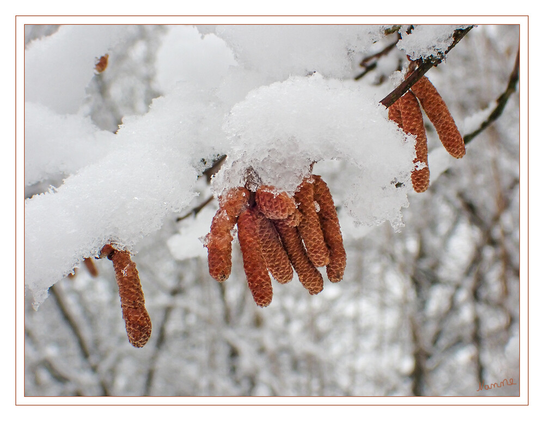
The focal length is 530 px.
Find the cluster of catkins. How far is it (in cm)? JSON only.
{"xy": [277, 237], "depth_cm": 15.4}
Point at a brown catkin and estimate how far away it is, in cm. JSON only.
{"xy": [330, 230], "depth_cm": 15.8}
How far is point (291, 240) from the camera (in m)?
0.155
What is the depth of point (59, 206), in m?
0.165
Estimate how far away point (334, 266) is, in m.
0.161
